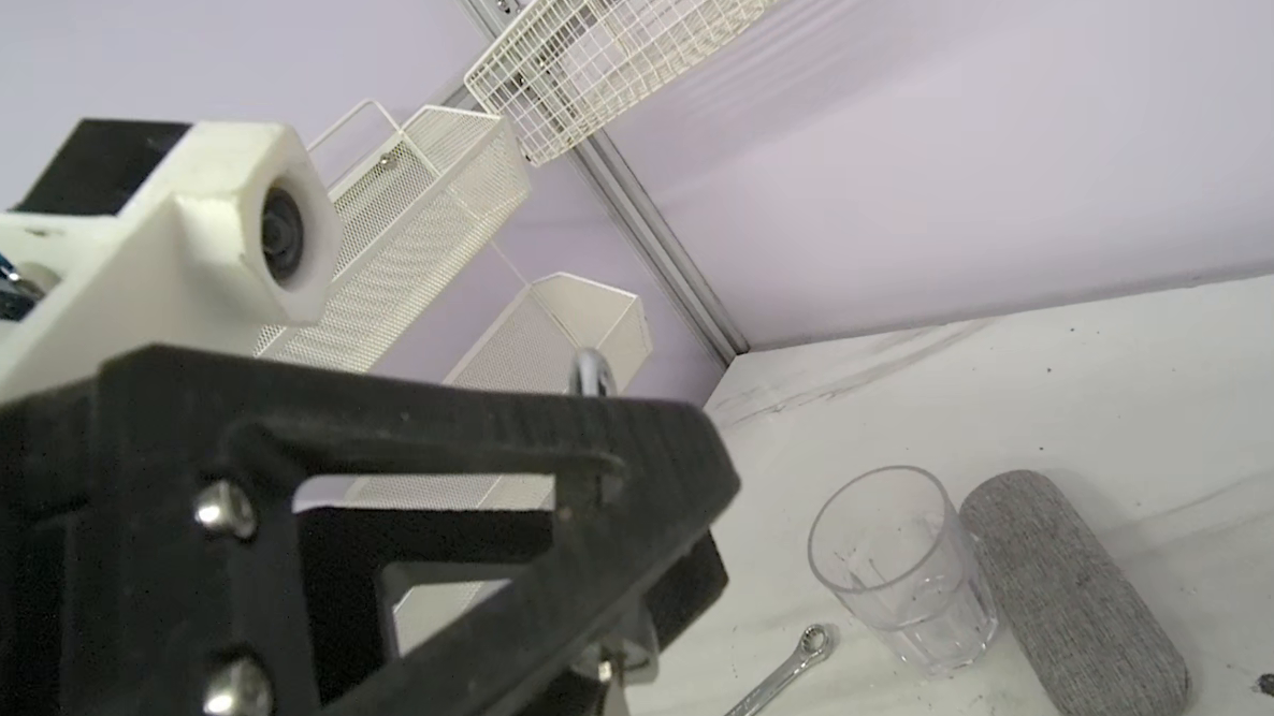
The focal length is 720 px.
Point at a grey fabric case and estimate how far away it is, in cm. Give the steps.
Location: (1106, 661)
Edge pixels: (1017, 641), (1121, 571)
Apparent span = √((1121 − 1017)² + (641 − 571)²) = 125 px
Real span ≈ 5.9 cm
Depth = focal length × real span ÷ apparent span = 720 × 5.9 ÷ 125 = 34.0 cm
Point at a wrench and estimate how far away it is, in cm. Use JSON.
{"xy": [820, 643], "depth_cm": 48.6}
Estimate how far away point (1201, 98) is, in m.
0.442
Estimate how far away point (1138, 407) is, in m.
0.458
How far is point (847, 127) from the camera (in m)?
0.600
